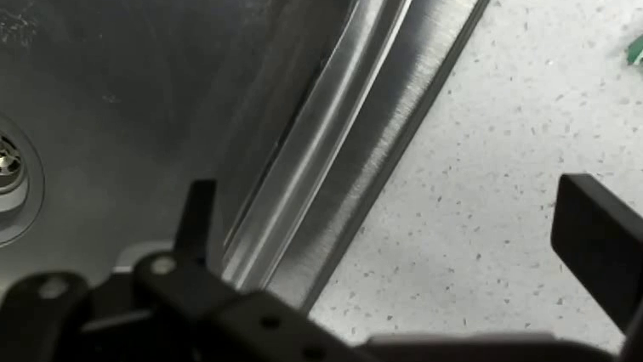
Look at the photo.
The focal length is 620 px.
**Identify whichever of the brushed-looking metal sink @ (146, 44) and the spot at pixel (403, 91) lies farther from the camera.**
brushed-looking metal sink @ (146, 44)

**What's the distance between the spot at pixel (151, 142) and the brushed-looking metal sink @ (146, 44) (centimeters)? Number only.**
6.8

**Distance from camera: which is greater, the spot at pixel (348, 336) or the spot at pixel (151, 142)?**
spot at pixel (151, 142)

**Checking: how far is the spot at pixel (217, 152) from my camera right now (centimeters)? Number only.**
42.0

